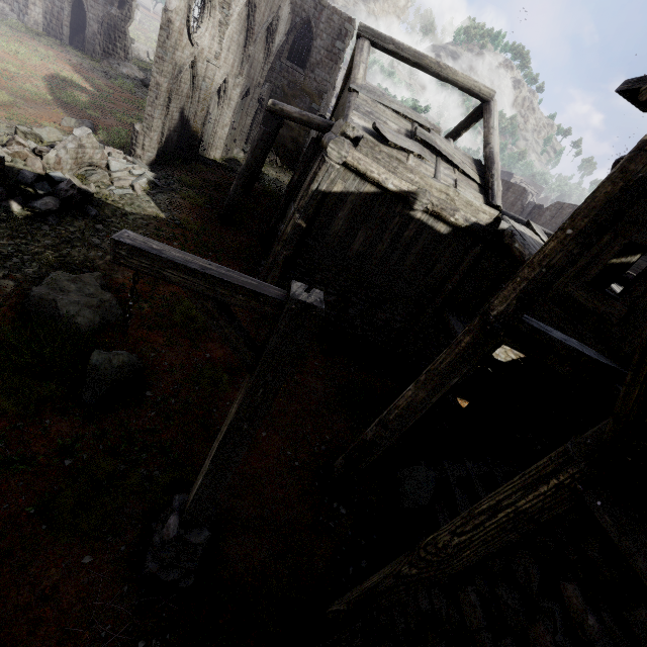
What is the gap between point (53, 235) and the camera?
8367 mm

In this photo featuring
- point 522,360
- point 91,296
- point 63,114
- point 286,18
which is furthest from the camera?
point 286,18

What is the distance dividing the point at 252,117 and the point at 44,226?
20.3m

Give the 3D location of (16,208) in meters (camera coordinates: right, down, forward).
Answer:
(-8.03, -3.00, 8.47)

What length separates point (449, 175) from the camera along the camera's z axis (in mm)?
9047

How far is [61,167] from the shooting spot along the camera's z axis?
1021 centimetres

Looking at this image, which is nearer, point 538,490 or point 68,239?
point 538,490

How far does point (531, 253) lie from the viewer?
25.0 feet

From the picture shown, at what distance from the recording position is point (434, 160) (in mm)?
9039

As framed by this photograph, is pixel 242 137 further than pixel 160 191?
Yes

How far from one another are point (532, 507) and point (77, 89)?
27729 mm

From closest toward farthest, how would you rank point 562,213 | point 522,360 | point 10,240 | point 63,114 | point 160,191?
1. point 10,240
2. point 522,360
3. point 160,191
4. point 63,114
5. point 562,213

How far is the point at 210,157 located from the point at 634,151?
21.7 meters

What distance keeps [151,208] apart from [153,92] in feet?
17.6

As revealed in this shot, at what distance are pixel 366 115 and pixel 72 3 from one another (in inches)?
1319

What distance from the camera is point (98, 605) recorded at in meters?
4.11

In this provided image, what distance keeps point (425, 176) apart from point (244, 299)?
25.6 feet

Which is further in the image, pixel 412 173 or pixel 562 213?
pixel 562 213

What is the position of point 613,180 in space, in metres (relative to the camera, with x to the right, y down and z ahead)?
(3.02, -1.49, 3.37)

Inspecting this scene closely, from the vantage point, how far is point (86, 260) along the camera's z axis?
27.2 ft

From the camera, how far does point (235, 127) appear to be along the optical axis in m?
21.4

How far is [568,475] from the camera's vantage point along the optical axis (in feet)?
8.18

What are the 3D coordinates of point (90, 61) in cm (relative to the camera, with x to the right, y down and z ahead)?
(-1765, -1987, 2450)
